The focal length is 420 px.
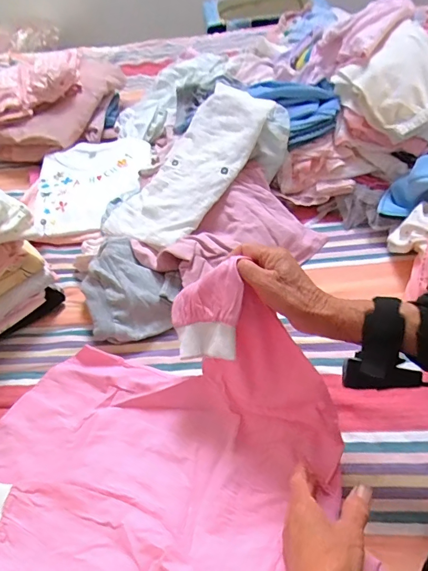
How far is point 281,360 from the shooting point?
1.552 feet

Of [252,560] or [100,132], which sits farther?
[100,132]

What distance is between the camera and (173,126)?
0.921m

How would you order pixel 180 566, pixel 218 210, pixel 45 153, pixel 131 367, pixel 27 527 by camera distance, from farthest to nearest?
pixel 45 153 → pixel 218 210 → pixel 131 367 → pixel 27 527 → pixel 180 566

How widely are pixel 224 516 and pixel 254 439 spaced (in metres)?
0.086

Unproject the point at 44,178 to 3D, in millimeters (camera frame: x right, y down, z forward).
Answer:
(-344, -218, 853)

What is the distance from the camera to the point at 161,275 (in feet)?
2.087

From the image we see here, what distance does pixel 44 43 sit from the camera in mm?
2047

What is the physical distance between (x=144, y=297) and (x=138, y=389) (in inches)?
5.28

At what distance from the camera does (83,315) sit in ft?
2.156

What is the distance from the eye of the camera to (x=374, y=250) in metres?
0.682

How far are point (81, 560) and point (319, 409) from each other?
29.5 centimetres

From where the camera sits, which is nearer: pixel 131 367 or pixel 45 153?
pixel 131 367

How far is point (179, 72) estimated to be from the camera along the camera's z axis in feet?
3.446

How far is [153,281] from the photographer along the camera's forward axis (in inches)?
24.69

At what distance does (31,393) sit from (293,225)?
1.551 ft

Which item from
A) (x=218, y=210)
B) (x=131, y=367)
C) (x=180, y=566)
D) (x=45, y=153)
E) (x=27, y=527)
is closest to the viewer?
(x=180, y=566)

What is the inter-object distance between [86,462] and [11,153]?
2.531ft

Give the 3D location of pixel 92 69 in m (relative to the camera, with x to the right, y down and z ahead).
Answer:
(-0.289, -0.516, 1.001)

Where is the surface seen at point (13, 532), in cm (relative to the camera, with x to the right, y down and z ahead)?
(-21.7, 26.7, 45.4)

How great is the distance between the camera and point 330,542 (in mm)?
328

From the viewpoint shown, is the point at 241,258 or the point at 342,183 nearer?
the point at 241,258

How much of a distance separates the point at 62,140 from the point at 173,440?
0.683 metres
